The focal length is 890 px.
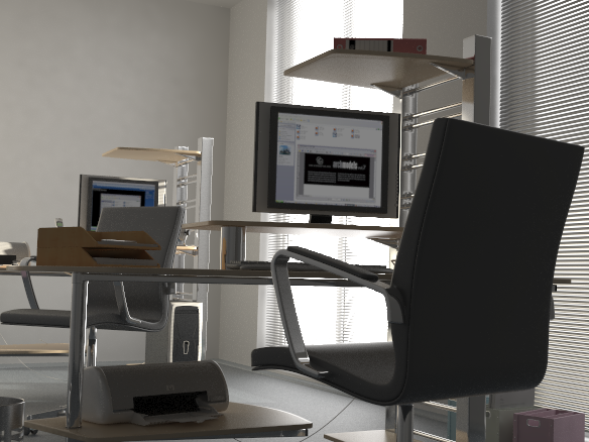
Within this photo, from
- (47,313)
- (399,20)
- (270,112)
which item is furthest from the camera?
(399,20)

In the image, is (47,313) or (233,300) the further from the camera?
(233,300)

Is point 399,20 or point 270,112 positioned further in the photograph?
point 399,20

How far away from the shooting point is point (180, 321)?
205 inches

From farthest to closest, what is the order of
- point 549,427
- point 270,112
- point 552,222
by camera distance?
point 549,427 → point 270,112 → point 552,222

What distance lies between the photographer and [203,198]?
18.2ft

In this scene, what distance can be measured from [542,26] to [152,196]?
8.75 ft

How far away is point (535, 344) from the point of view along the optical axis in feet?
6.82

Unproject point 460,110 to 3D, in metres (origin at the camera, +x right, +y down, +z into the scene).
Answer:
(0.85, -0.57, 4.56)

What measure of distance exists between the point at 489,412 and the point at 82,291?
1.86 meters

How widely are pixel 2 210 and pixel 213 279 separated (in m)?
4.69

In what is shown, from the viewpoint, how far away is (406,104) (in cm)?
346

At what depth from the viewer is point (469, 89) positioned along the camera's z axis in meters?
3.05

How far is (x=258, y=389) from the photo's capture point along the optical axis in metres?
5.76

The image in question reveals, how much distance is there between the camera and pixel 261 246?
22.5 ft

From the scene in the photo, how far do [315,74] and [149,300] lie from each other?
154 cm

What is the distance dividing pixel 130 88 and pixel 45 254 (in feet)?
15.5

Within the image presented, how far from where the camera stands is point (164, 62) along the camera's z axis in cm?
745

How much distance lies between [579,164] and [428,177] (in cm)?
48

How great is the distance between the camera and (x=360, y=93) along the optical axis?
5.73 metres

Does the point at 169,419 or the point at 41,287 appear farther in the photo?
the point at 41,287

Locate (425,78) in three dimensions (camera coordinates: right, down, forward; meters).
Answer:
(0.48, -0.52, 3.26)

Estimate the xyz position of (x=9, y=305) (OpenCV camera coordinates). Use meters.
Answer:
(-2.10, 0.63, 6.86)
